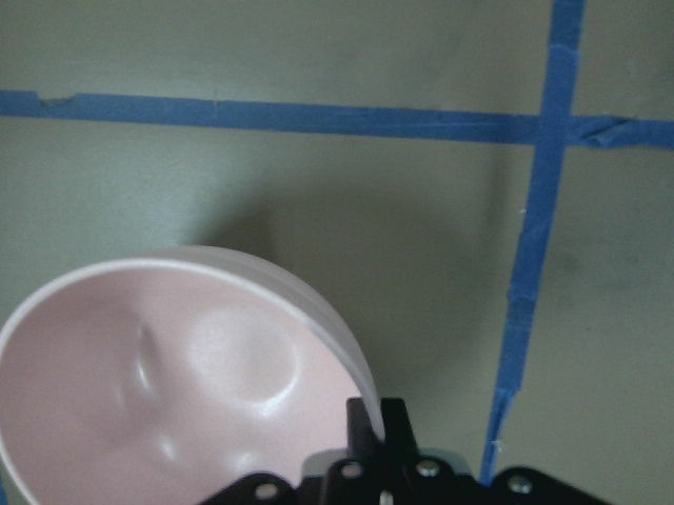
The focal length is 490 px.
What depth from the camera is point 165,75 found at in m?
0.177

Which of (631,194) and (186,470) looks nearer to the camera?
(631,194)

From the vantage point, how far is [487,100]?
0.165m

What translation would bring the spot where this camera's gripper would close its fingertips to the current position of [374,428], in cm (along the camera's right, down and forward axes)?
(-0.2, -1.0, -2.7)

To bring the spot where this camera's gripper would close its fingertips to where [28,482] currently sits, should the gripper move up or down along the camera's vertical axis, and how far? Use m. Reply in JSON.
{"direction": "down", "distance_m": 0.019}

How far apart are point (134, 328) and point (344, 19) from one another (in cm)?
13.9

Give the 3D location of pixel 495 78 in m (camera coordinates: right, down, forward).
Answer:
(0.052, -0.059, 0.163)

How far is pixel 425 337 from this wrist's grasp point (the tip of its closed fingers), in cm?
4.7

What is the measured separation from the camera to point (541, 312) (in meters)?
0.184

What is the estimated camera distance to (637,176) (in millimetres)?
165

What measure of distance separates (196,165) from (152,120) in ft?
0.075

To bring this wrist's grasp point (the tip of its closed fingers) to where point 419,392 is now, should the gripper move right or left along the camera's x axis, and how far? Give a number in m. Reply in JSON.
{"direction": "right", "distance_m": 0.021}

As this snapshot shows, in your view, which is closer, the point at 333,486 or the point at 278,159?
the point at 333,486

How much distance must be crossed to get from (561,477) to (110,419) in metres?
0.186

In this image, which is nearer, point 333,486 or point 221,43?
point 333,486

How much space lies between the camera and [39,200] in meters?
0.199

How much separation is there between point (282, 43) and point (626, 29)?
0.364ft

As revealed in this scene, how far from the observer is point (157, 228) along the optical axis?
195mm

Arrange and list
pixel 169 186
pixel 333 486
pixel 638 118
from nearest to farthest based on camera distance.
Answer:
1. pixel 333 486
2. pixel 638 118
3. pixel 169 186

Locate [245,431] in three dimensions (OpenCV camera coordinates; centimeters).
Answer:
(-3.8, 7.4, 20.3)

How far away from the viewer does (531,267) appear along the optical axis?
180 mm

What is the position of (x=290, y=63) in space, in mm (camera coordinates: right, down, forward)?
(-17, -66, 170)

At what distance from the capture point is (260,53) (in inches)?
6.70

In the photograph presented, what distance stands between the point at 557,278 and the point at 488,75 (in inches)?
3.03

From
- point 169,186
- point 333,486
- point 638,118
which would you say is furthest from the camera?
point 169,186

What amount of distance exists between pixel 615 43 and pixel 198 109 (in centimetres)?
14.2

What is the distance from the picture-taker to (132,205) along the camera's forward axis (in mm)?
194
